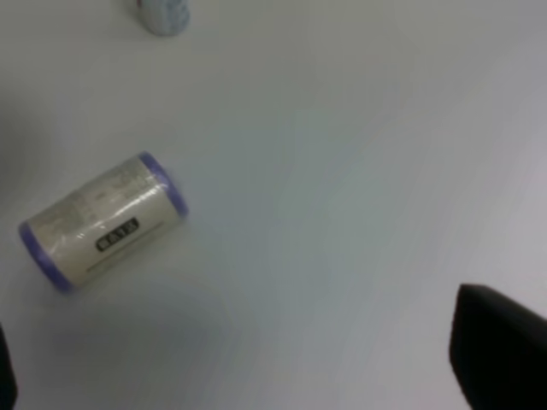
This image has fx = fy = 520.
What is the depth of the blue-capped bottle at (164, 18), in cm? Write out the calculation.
Actual span ~ 4.9 cm
Endpoints: (140, 18), (189, 18)
Apparent span = 189 - 140 = 49 px
Depth = focal length * actual span / apparent span = 520 * 4.9 / 49 = 52.0 cm
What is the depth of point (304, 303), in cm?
39.6
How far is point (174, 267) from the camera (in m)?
0.418
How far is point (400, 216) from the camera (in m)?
0.424
